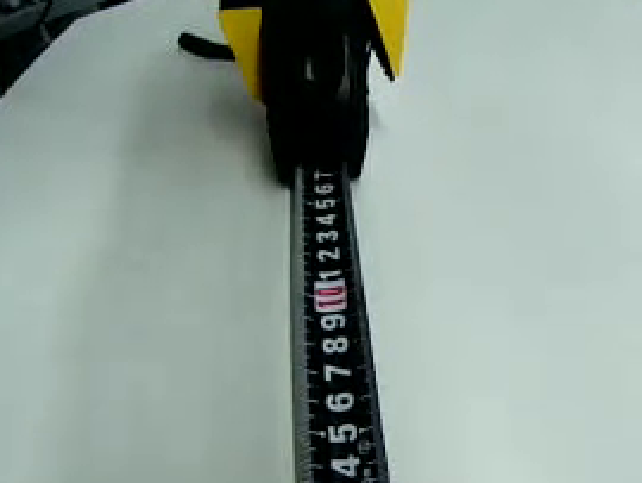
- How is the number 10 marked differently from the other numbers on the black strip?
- It is printed in red or pink on a pale patch, while the other numbers are white on black.
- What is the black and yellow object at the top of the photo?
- A tape measure
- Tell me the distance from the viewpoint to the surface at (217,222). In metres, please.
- 0.222 m
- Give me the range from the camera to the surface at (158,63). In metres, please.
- 0.386 m
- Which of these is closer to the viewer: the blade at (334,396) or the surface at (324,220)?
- the blade at (334,396)
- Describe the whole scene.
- A black and yellow tape measure sits on a plain white surface with its black tape pulled out toward the camera. A strap or cord sticks out to the left of its case, and some dark, unclear things are visible beyond the surface in the upper left corner.
